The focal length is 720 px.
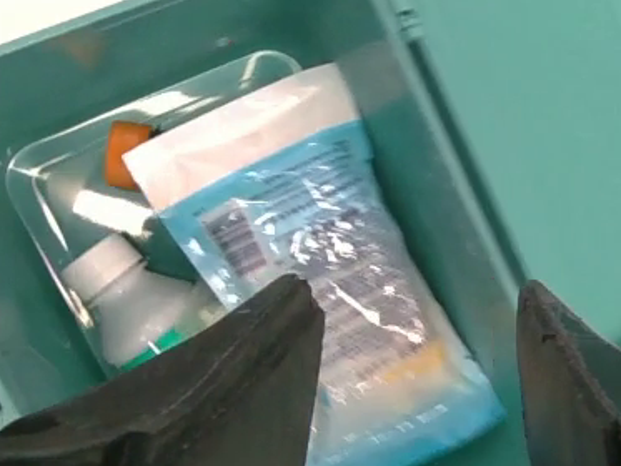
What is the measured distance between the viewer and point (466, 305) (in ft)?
0.933

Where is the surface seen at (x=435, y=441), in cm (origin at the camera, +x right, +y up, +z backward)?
(5.4, -9.0, -30.8)

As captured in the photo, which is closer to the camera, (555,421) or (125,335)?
(555,421)

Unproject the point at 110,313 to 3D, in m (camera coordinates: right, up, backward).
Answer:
(-0.078, -0.032, -0.310)

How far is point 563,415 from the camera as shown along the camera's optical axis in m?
0.087

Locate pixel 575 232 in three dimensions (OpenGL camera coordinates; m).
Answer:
(0.117, 0.000, -0.305)

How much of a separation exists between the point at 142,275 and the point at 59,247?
1.97 inches

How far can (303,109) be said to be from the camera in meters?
0.299

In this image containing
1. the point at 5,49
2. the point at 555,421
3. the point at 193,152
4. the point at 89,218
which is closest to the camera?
the point at 555,421

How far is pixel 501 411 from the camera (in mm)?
306

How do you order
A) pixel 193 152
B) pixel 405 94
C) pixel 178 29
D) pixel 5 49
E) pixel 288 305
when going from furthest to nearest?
pixel 193 152 → pixel 178 29 → pixel 405 94 → pixel 5 49 → pixel 288 305

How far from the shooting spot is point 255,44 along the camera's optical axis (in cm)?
34.3

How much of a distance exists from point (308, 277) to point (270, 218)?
28mm

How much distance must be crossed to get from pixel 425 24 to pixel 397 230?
0.092 meters

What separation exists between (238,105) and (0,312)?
11.2 centimetres

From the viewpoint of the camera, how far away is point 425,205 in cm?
27.7

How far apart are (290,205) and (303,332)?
166 mm

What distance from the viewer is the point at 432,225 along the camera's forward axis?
280 mm

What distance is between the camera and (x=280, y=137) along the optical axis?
29.7 cm

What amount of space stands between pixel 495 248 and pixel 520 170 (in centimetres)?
6.3

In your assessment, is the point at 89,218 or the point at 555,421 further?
the point at 89,218

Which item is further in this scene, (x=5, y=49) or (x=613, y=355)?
(x=5, y=49)

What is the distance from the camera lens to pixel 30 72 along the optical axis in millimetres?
251
